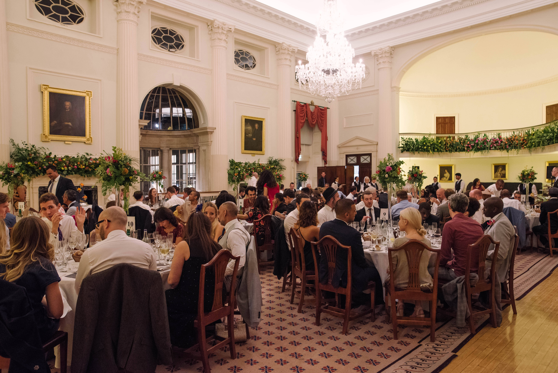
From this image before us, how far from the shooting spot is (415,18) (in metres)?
14.4

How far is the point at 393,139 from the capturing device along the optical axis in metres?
15.6

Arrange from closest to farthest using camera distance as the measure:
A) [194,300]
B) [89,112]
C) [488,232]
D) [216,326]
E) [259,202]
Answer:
[194,300] → [216,326] → [488,232] → [259,202] → [89,112]

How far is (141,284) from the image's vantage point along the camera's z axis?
2.47 metres

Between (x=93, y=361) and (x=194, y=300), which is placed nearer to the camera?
(x=93, y=361)

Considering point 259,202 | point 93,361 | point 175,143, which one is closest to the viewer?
point 93,361

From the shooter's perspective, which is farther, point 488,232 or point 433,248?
point 488,232

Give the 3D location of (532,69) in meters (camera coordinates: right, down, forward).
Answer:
(11.83, -5.44, 16.92)

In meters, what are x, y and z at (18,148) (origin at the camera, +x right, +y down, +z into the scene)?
(-6.37, -0.92, 8.86)

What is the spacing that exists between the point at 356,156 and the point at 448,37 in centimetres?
592

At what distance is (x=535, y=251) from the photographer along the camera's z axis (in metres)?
7.83

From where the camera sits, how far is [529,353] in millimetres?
3432

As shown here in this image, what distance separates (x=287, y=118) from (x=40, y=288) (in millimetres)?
13347

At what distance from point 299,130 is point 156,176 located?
26.4ft

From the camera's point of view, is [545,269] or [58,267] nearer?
[58,267]

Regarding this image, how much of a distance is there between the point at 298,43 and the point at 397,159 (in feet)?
21.7

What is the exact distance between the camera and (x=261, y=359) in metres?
3.38

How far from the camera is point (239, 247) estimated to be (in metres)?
3.60

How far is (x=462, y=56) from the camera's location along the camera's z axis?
1680 cm

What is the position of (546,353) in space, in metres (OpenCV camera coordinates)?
(2.53, 1.58, 3.43)

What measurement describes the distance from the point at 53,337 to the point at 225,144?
1097 centimetres

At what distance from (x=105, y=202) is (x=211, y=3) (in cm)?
764

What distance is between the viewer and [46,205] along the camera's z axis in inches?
171
